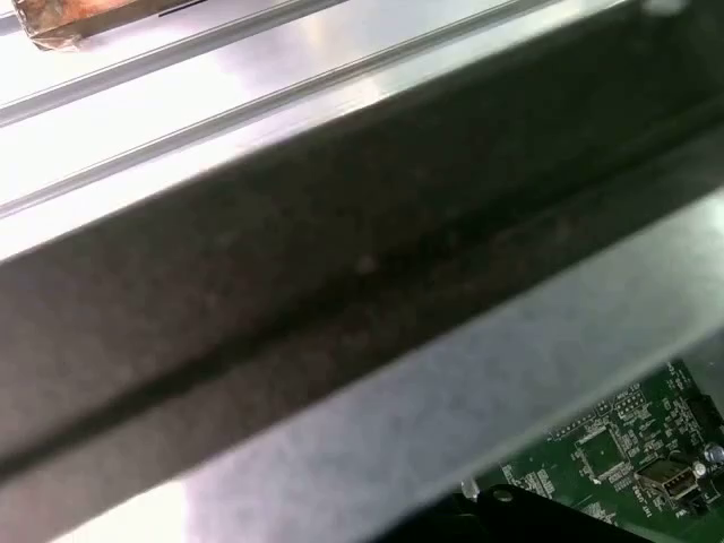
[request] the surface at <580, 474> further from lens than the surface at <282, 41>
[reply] No
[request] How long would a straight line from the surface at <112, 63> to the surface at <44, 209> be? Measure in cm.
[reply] 7.1 centimetres
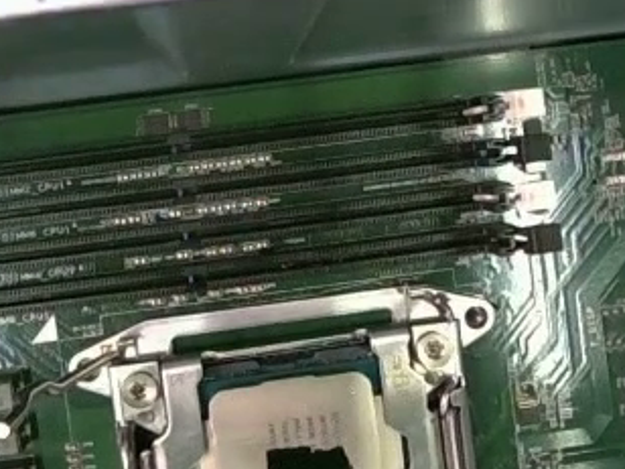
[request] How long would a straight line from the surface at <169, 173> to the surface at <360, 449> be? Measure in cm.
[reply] 7.8 centimetres
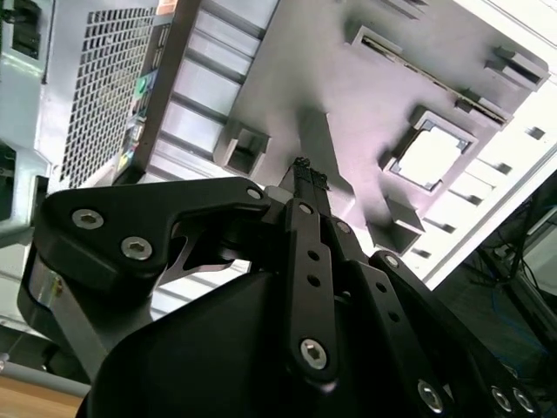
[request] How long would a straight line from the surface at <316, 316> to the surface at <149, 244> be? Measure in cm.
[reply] 3.9 centimetres
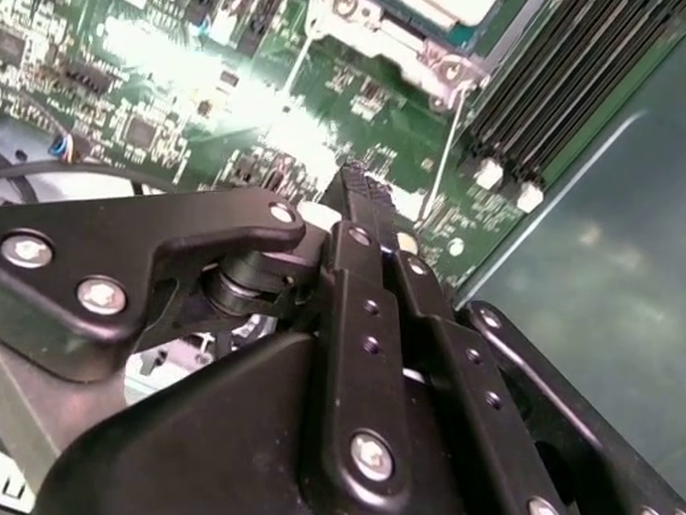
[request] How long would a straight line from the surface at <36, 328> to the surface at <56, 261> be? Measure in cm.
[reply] 1.0 centimetres
